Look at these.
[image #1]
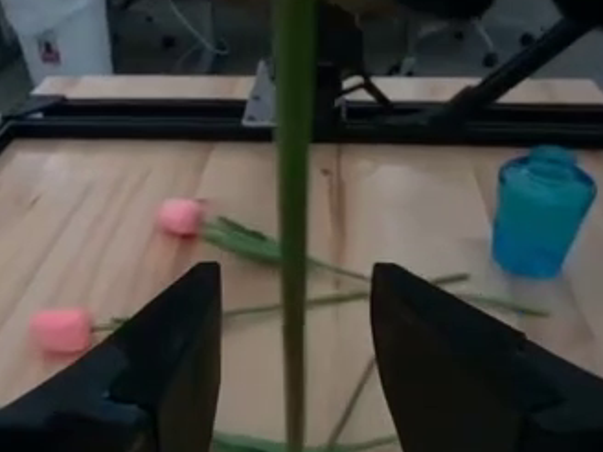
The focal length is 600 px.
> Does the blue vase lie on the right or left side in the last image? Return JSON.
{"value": "right"}
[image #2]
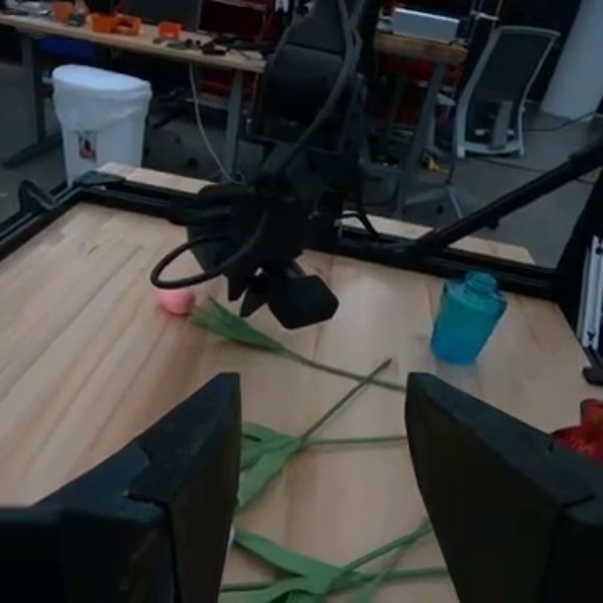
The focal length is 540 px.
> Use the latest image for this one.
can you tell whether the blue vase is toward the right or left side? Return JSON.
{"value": "right"}
